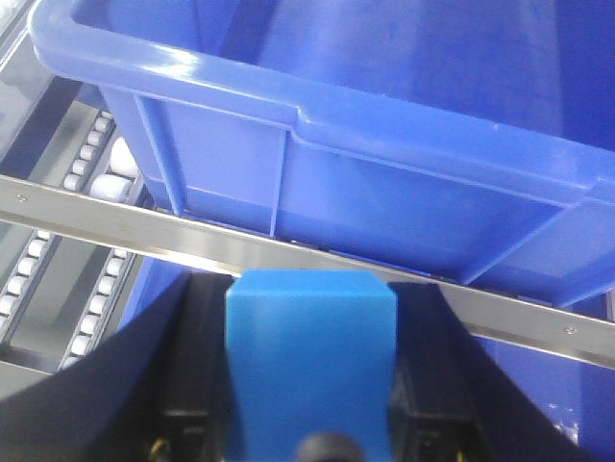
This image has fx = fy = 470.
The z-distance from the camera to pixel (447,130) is one hundred ninety-four millimetres.
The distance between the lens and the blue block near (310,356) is ninety-four millimetres.
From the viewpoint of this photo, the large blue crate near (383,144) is one hundred ninety-one millimetres away.
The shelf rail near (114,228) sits three hundred fifty-eight millimetres from the camera.
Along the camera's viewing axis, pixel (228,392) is ninety-three millimetres out.
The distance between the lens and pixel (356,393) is ninety-four millimetres.
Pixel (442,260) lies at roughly three hundred fifteen millimetres from the camera.
